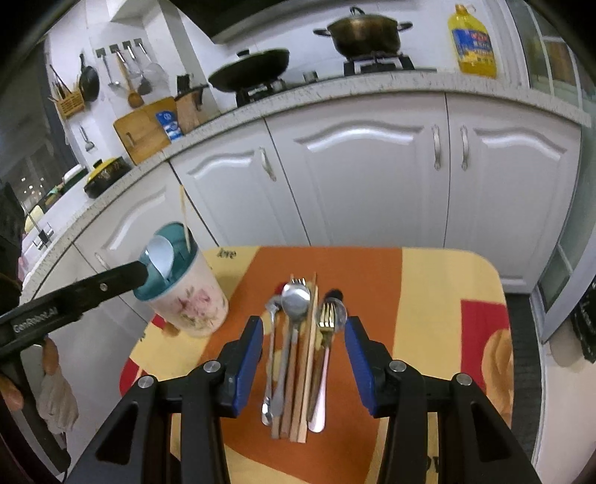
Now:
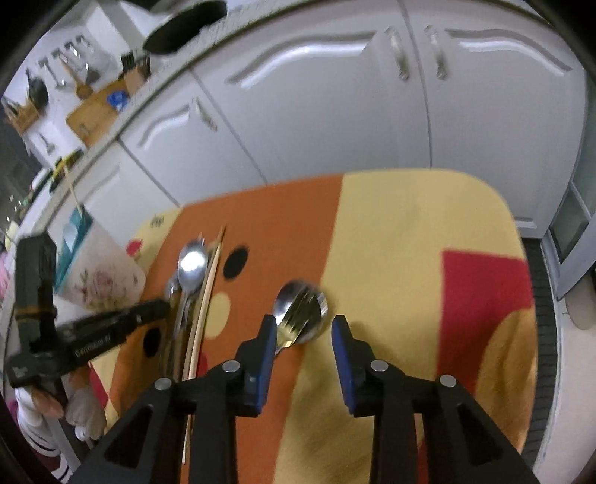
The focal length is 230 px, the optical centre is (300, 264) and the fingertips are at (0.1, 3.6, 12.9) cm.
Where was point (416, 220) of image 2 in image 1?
[445, 281]
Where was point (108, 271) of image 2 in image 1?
[208, 291]
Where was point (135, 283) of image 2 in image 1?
[223, 305]
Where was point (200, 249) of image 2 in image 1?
[304, 288]
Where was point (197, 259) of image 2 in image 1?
[302, 295]
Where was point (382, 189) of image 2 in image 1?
[427, 261]
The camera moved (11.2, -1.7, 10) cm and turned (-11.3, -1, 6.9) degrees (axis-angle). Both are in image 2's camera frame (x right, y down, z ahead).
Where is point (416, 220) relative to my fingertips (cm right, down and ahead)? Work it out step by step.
Match in image 1: (445, 281)
Lens distortion: too large to triangulate
Depth by eye ~ 15.8 cm
Right of the camera ~ 8.9 cm
Down from the camera ~ -3.3 cm
Offset = (right, down, depth) - fingertips = (8.9, -3.3, 15.8) - (0.1, 3.6, 12.9) = (8.8, -6.9, 2.9) cm
Is that point where the fingertips would close? no
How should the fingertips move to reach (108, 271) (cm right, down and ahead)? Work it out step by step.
Match in image 1: (208, 291)
Lens distortion: too large to triangulate
Depth by eye ~ 20.7 cm
Right of the camera ~ -23.2 cm
Down from the camera ~ 0.9 cm
Offset = (right, down, depth) - fingertips = (-23.2, 0.9, 20.7) - (0.1, 3.6, 12.9) = (-23.3, -2.7, 7.8) cm
Is that point where the fingertips would close? no
